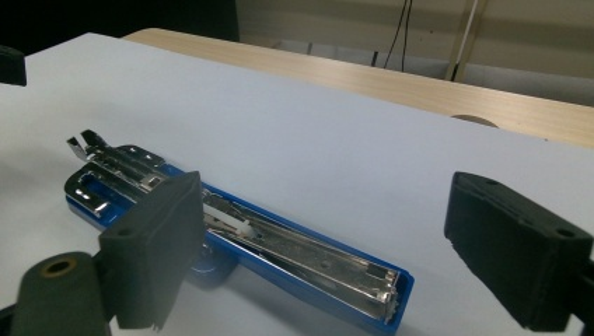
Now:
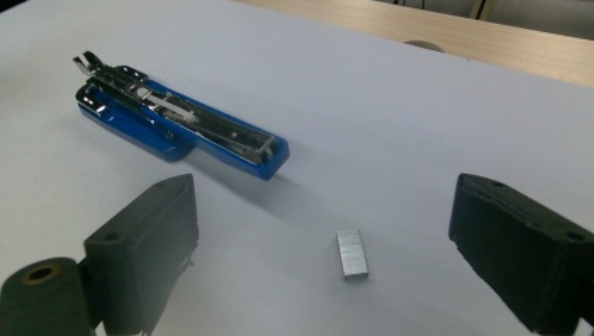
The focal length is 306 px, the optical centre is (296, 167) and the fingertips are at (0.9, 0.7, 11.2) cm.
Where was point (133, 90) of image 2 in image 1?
[152, 184]
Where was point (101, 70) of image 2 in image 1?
[102, 154]
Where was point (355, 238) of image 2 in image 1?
out of view
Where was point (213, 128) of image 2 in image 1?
[287, 249]
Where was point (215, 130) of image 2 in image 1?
[290, 254]
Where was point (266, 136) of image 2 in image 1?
[383, 270]
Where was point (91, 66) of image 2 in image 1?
[89, 148]
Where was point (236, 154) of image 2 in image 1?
[336, 298]
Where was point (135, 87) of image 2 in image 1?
[154, 180]
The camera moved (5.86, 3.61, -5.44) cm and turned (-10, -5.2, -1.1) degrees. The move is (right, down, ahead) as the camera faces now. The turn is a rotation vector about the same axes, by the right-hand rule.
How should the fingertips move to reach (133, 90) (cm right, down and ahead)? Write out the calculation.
Match in image 1: (152, 184)
Lens distortion: small
With the camera's turn undone = (152, 184) rotated by (10, 5.2, 1.1) degrees = (184, 128)
Disparity in x = 184 − 133 = 51 px
Pixels from centre = 184 − 296 = -112 px
Depth = (focal length × move right − pixels from centre × move ahead) / disparity = (306 × 5.86 − (-112) × (-5.44)) / 51 = (1793.16 − 609.28) / 51 = 1183.88 / 51 = 23.2 cm
Right of the camera = (x − centre x) × depth / focal length = (133 − 296) × 23.2 / 306 = -12.4 cm
Down from the camera = (y − centre y) × depth / focal length = (90 − 167) × 23.2 / 306 = -5.8 cm
Offset = (right, down, depth) − fingertips = (-12.4, -5.8, 23.2) − (0.9, 0.7, 11.2) = (-13.3, -6.5, 12.0) cm
Between the fingers? no
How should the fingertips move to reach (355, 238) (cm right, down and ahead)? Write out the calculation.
Match in image 1: out of view, so can't triangulate
Depth by eye ≈ 16.2 cm
Right of the camera = (x − centre x) × depth / focal length = (355 − 296) × 16.2 / 306 = 3.1 cm
Down from the camera = (y − centre y) × depth / focal length = (238 − 167) × 16.2 / 306 = 3.8 cm
Offset = (right, down, depth) − fingertips = (3.1, 3.8, 16.2) − (0.9, 0.7, 11.2) = (2.2, 3.1, 5.0) cm
Between the fingers? no
